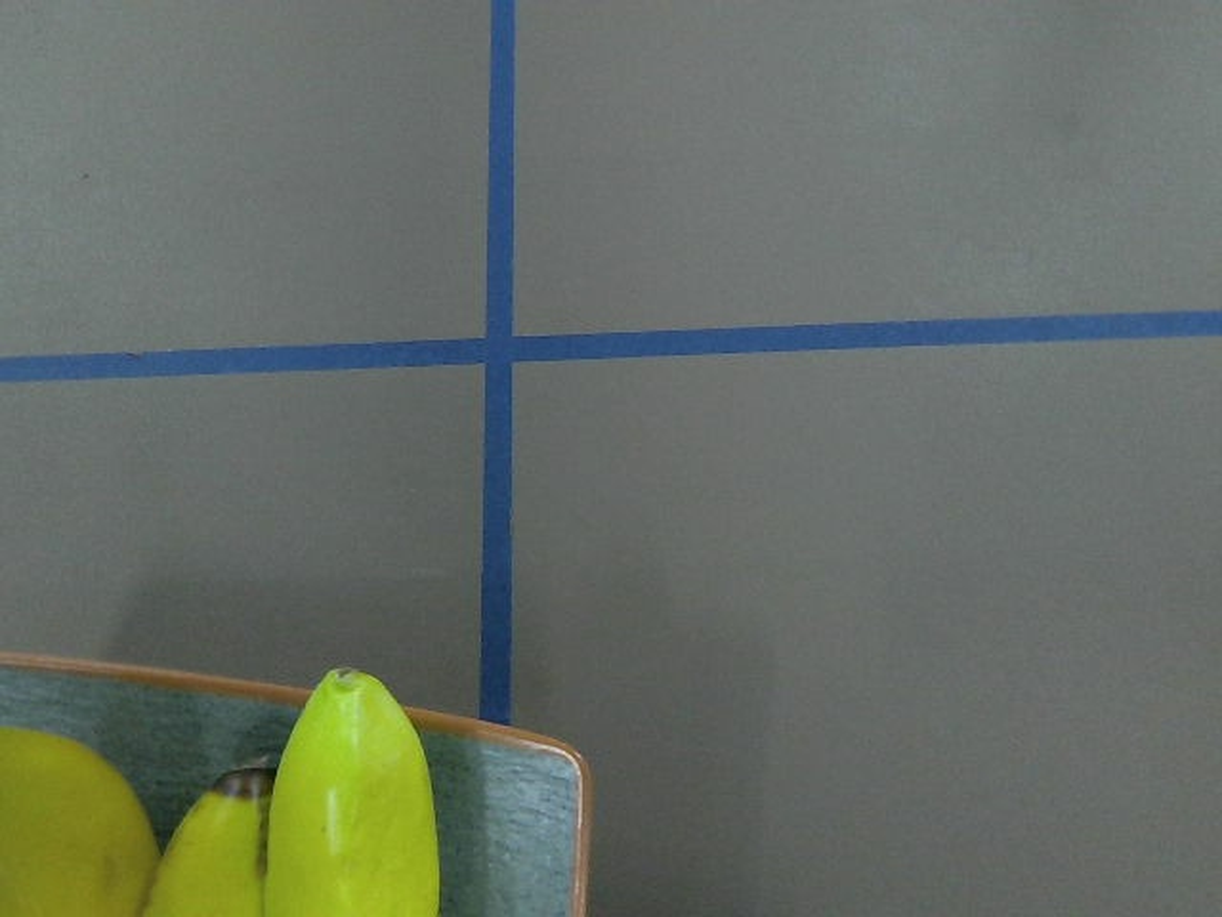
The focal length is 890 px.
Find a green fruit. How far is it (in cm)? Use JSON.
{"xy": [354, 822], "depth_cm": 20.1}
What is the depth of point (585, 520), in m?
0.306
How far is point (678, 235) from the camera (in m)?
0.338
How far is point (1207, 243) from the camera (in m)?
0.332
